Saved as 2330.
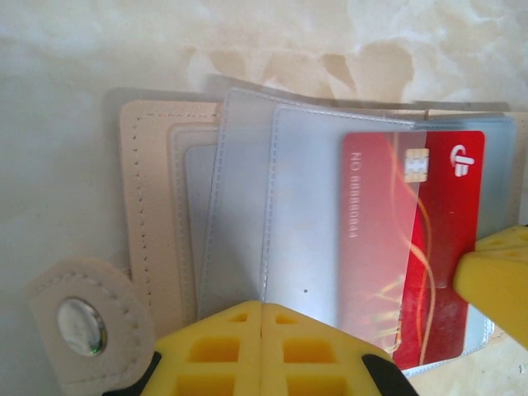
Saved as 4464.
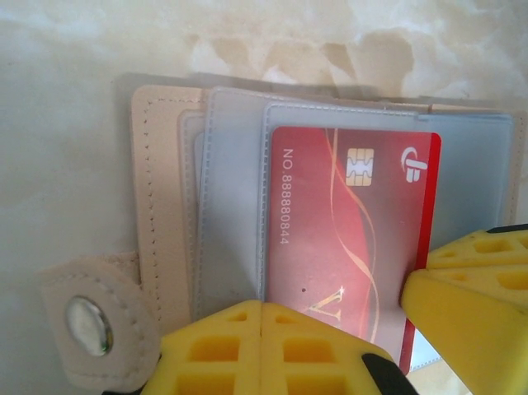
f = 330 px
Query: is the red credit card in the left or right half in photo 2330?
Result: right
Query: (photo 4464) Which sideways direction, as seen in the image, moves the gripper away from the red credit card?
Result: left
